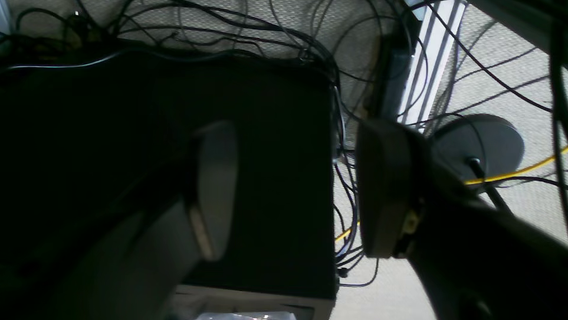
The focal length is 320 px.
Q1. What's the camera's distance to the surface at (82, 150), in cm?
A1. roughly 38.1 cm

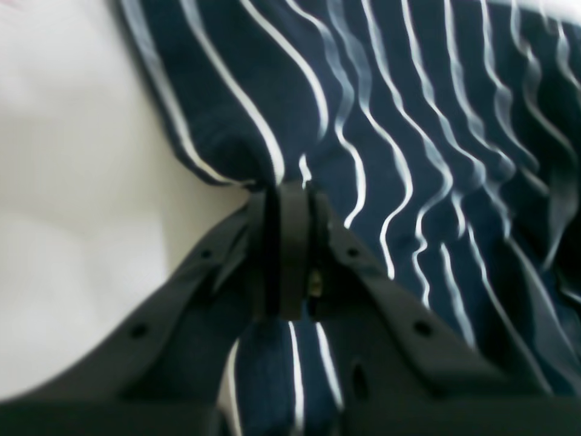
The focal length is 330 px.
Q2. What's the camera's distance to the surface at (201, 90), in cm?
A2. roughly 15.5 cm

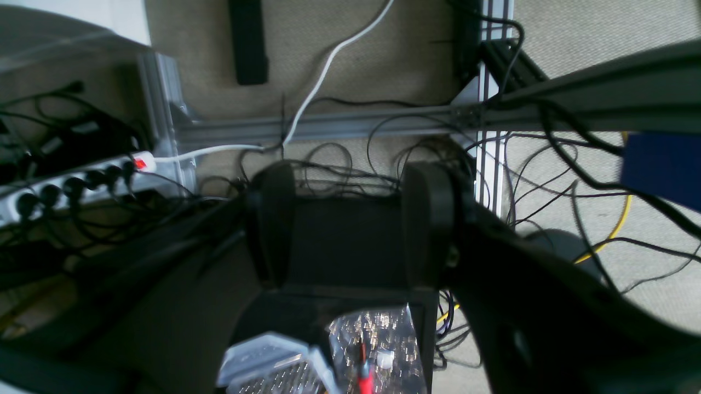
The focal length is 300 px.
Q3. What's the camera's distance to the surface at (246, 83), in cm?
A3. roughly 76.4 cm

